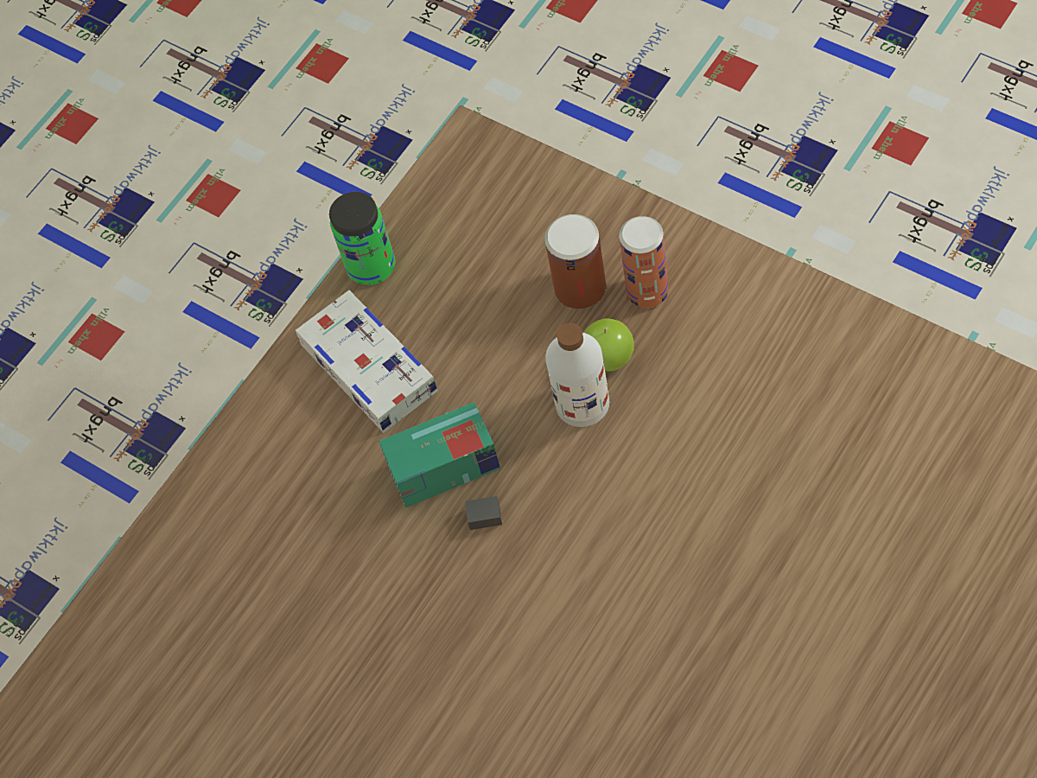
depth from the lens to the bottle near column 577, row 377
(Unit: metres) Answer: 2.28
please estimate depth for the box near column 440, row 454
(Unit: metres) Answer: 2.31
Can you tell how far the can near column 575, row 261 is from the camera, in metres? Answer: 2.37
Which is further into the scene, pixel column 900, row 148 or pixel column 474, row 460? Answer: pixel column 900, row 148
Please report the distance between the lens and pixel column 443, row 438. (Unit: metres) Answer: 2.32
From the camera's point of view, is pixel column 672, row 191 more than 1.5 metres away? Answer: Yes
